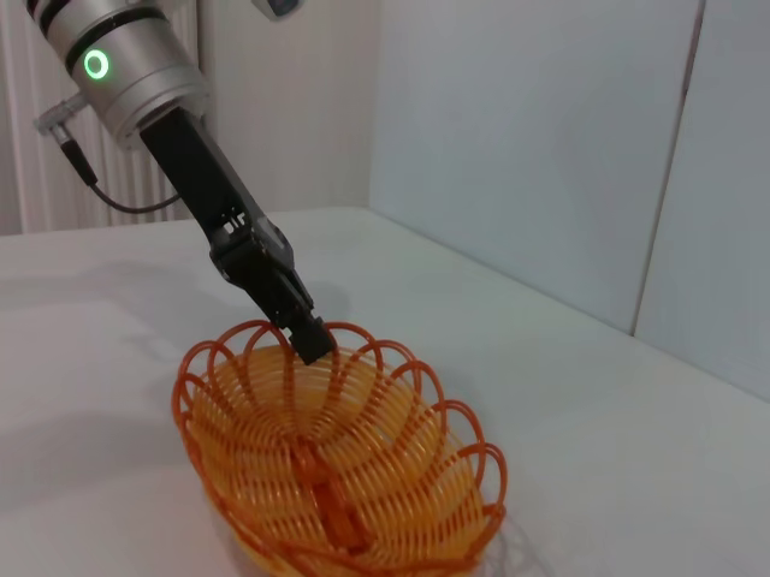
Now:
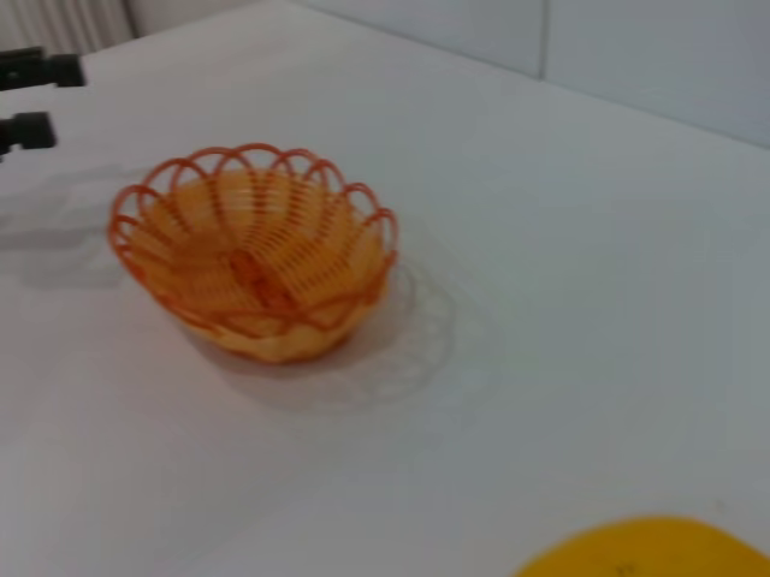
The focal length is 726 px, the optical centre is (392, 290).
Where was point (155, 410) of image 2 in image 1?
out of view
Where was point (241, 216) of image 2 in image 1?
[311, 397]
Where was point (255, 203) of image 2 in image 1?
[330, 387]
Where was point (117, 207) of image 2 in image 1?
[187, 363]
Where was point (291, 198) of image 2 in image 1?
[373, 393]
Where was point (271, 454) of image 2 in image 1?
out of view
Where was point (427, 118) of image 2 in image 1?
[520, 337]
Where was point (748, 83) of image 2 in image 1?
out of view
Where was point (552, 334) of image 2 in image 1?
out of view
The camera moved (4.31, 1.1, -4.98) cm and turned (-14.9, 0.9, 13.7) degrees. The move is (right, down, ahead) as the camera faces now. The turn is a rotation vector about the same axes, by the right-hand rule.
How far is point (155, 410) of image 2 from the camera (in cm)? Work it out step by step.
In image 1: out of view, so can't triangulate
Depth by eye ≈ 31.8 cm
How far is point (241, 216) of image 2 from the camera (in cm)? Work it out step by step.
In image 1: (311, 397)
Lens distortion: small
Corrected for the turn = (311, 397) rotated by (14.9, -0.9, -13.7) degrees = (305, 226)
Disparity in x = 305 − 241 = 64 px
Pixels from centre = 305 − 392 = -87 px
Depth = (focal length × move right − pixels from centre × move ahead) / disparity = (726 × 4.31 − (-87) × (-4.98)) / 64 = (3129.06 − 433.26) / 64 = 2695.8 / 64 = 42.1 cm
